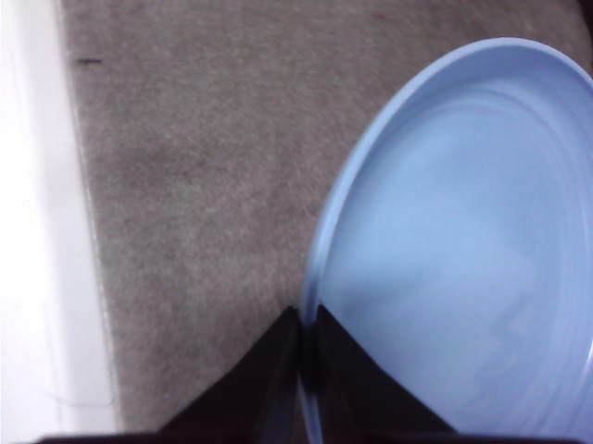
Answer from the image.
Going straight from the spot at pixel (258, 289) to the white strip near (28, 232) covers 8.8 centimeters.
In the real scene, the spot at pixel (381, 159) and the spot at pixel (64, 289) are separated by 12.6 centimeters, point to point.
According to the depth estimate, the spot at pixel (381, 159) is 15.7 centimeters from the camera.
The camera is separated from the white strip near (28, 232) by 15.3 centimeters.
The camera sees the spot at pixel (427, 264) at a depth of 17.5 centimeters.
